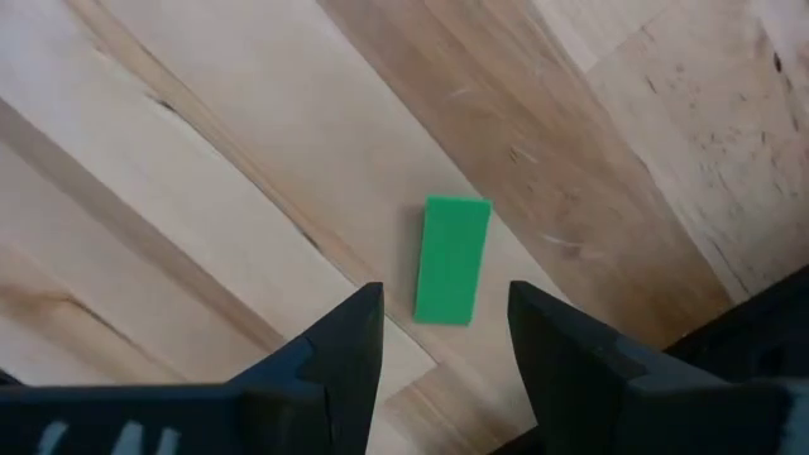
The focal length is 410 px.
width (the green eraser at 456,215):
20 mm
